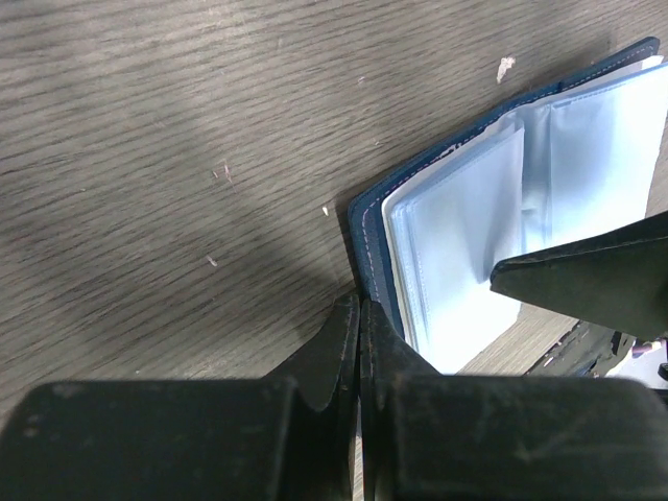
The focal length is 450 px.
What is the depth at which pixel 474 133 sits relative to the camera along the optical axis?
15.0cm

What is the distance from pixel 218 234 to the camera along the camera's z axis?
113 millimetres

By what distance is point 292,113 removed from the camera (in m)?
0.112

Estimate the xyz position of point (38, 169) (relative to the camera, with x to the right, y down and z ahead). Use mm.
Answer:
(-55, -15, 87)

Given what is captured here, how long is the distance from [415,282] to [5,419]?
0.111 metres

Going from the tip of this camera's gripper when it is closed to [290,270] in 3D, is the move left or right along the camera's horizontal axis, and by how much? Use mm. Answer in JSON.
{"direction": "left", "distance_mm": 20}

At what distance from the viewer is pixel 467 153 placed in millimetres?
145

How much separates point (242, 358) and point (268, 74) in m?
0.078

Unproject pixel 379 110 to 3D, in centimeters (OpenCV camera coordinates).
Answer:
(1.3, -4.0, 12.7)

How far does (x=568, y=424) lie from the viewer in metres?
0.031

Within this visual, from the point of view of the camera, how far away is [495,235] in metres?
0.167

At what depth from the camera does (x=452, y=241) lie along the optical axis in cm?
15.2

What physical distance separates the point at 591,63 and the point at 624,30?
0.027 meters

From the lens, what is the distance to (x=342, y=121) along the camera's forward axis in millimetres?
122

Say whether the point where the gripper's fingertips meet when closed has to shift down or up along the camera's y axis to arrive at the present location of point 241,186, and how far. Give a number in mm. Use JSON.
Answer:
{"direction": "up", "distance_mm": 34}

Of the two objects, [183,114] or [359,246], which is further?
[359,246]

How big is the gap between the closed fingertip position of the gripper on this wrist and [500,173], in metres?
0.069

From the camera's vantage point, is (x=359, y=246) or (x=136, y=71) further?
(x=359, y=246)

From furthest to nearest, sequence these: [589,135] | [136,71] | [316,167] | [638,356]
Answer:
[638,356]
[589,135]
[316,167]
[136,71]

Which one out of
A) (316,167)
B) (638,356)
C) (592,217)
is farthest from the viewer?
(638,356)

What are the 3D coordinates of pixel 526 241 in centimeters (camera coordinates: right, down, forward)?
(8.2, -0.4, 18.7)

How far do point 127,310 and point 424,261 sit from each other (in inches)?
3.43

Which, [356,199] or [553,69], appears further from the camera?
[553,69]

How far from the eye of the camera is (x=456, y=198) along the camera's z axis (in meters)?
0.145

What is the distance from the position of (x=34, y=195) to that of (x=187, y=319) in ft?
0.147

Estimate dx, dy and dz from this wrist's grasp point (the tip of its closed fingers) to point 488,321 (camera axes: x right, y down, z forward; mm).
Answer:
(59, 12, 39)

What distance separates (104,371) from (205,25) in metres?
0.081
